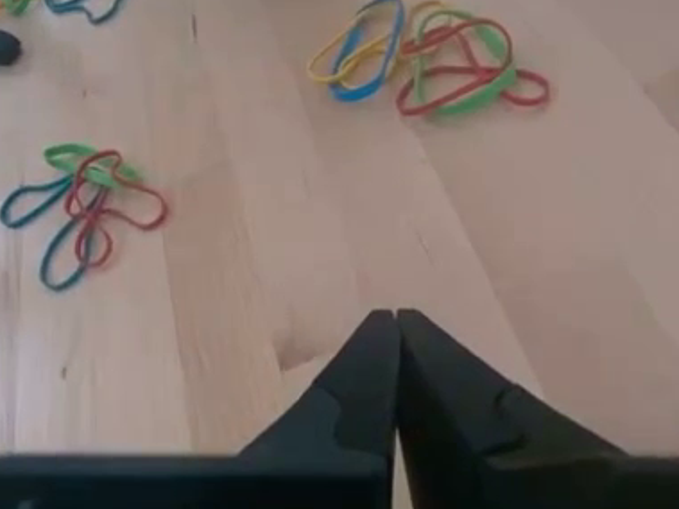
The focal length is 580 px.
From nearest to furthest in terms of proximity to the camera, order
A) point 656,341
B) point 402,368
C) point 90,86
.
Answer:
point 402,368
point 656,341
point 90,86

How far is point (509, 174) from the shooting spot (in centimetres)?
25.1

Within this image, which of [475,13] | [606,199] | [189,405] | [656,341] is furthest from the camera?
[475,13]

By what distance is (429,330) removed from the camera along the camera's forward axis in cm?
9.4

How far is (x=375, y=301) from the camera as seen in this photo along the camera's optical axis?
0.245 meters

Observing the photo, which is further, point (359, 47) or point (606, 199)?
point (359, 47)

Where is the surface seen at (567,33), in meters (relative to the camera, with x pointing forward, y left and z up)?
(0.274, -0.108, 0.105)

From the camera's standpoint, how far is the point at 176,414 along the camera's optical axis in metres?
0.253

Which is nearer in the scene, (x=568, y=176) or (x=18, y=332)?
(x=568, y=176)

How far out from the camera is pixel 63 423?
0.272m

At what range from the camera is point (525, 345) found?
8.49 inches

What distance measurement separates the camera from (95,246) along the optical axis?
319 mm

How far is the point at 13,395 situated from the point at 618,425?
27.5 cm

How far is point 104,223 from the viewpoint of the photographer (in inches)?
12.80

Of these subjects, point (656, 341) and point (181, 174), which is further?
point (181, 174)

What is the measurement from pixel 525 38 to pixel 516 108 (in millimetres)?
43

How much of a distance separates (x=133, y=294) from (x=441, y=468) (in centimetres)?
24.6

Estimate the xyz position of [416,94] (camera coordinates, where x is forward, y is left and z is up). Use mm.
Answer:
(289, -38, 80)

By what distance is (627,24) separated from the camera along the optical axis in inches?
10.45

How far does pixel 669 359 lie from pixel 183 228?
22.5cm

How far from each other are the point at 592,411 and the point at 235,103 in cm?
24.3

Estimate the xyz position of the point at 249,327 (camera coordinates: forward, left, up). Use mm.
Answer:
(261, 40, -32)

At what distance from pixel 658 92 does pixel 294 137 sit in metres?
0.170
